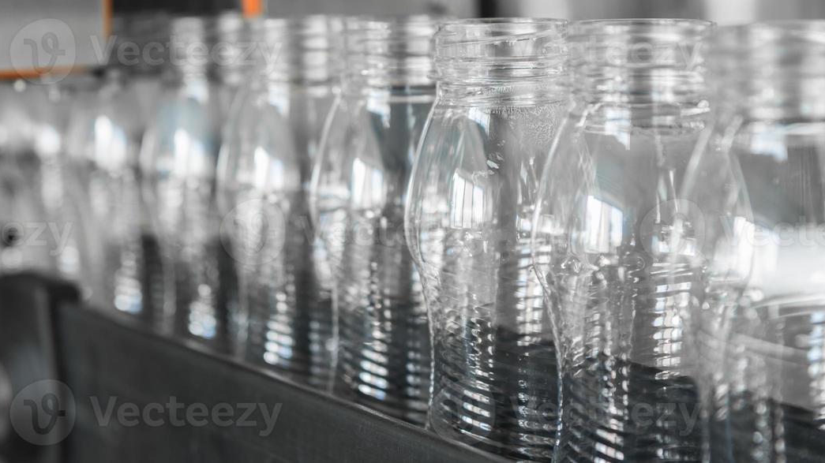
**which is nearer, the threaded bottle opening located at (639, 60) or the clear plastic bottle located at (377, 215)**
The threaded bottle opening.

